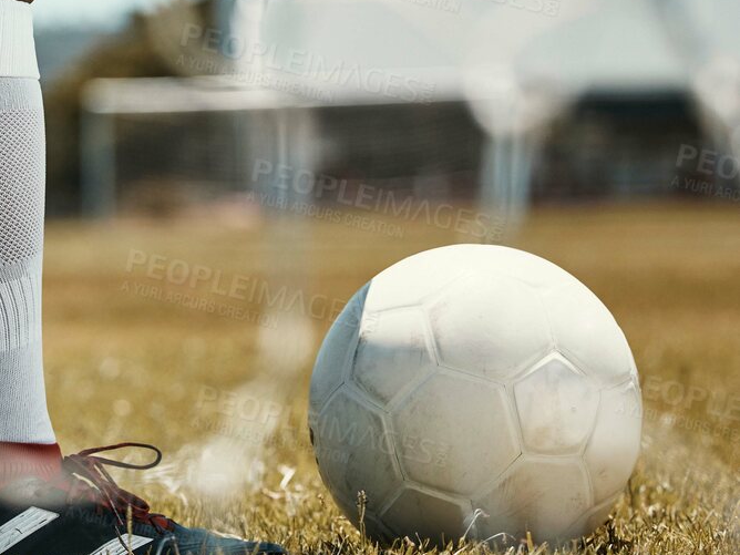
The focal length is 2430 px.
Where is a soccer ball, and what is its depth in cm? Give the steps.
Pixel: (474, 402)
Edges: (309, 394), (639, 406)
Size in pixels = √((639 − 309)² + (406 − 394)²) = 330 px
True size ≈ 22.8 cm
Distance = focal length × true size ÷ size in pixels = 2430 × 22.8 ÷ 330 = 167.9 cm
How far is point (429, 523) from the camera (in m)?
1.656
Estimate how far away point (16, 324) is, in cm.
152.6
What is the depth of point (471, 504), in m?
1.640
